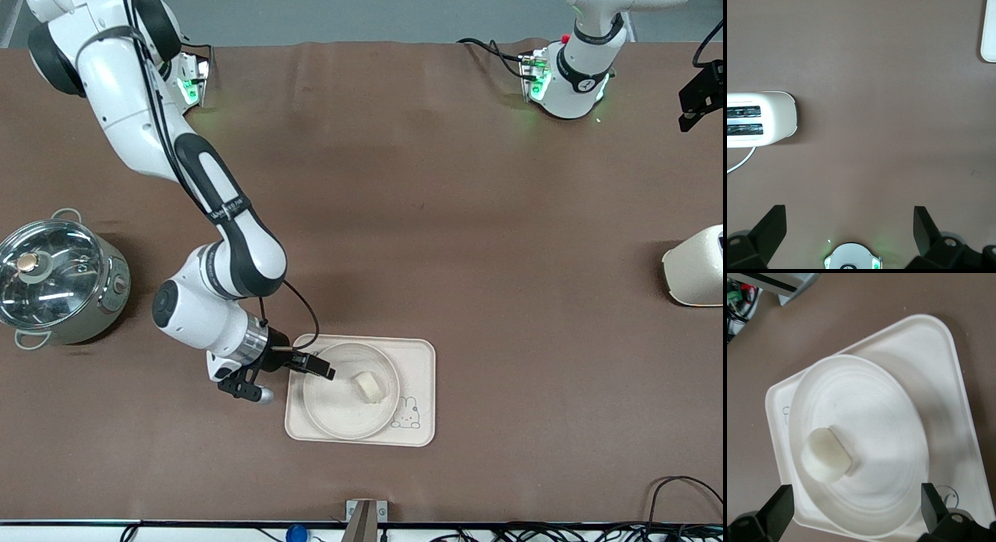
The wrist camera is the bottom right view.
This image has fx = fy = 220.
Q: The gripper must shift which way to line up with the plate at (x=875, y=424), left or right?
A: right
Q: Give me the depth of the plate at (x=875, y=424). In cm, please. Number only.
A: 23.8
